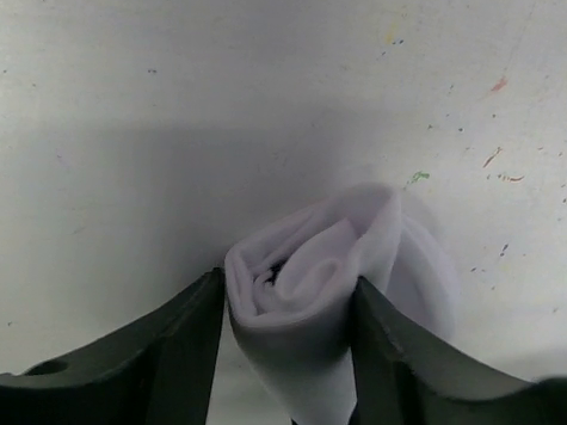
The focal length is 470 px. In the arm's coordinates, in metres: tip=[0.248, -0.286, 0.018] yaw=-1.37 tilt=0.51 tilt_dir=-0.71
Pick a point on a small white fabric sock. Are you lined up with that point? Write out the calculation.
Small white fabric sock: pixel (355, 234)
Going straight down, the gripper lands at: (285, 284)
Offset right in the image ≈ 0.023 m
Offset up in the image ≈ 0.016 m
Image right, in the arm's axes = (cos(yaw), sin(yaw)) = (cos(-1.37), sin(-1.37)) = (0.199, -0.980)
Image up, in the arm's axes = (-sin(yaw), cos(yaw)) = (0.980, 0.199)
Move = offset right × image right + offset up × image up = 0.023 × (0.199, -0.980) + 0.016 × (0.980, 0.199) = (0.020, -0.019) m
Target = tip + move = (0.248, -0.286) + (0.020, -0.019) = (0.268, -0.305) m
Distance to move = √(0.020² + (-0.019)²) = 0.028 m
Lined up (within 0.02 m)? 0.028 ≥ 0.02, so no
